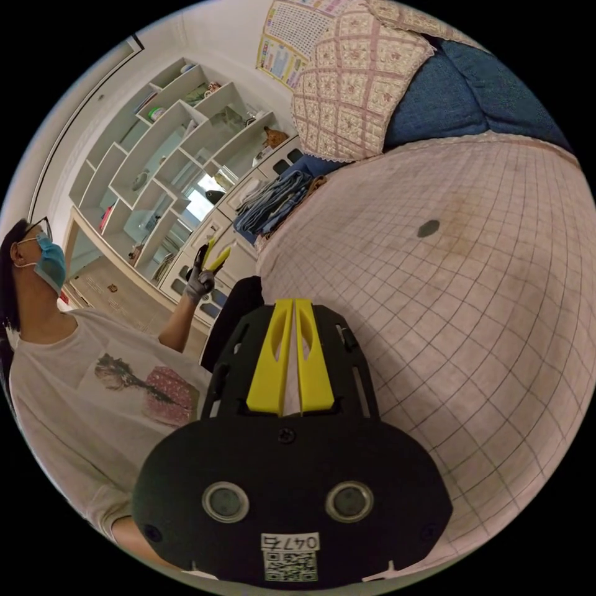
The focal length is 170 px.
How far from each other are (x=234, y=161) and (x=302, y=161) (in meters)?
1.29

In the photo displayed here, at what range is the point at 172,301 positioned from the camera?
2.12 metres

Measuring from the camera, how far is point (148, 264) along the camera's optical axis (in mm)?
2052

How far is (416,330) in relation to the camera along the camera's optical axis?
134mm

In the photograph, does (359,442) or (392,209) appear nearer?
(359,442)

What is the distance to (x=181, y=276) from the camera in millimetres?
2002

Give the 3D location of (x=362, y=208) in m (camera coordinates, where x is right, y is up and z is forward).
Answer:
(0.139, 0.210, 0.348)

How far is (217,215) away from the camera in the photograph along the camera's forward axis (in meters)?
1.79

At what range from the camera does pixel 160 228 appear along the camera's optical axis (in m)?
1.70

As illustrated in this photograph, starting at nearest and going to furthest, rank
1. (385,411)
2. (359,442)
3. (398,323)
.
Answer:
(359,442) < (385,411) < (398,323)

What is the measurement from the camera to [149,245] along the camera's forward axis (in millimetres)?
1722

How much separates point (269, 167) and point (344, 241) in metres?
2.06

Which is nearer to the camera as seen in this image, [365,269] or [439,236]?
[439,236]

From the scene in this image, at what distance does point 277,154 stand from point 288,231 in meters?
1.74

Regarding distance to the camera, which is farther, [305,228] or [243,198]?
[243,198]

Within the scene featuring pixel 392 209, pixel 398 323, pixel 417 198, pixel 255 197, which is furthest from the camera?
pixel 255 197

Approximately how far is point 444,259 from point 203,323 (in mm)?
2740

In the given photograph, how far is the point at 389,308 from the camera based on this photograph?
0.556 ft

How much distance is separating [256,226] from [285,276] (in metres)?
0.83

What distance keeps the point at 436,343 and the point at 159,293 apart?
9.187 ft

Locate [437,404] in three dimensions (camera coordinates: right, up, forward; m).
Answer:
(0.097, -0.073, 0.088)

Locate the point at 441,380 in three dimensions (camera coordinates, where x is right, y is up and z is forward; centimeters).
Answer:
(10.4, -5.8, 9.6)

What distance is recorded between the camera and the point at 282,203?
1040mm
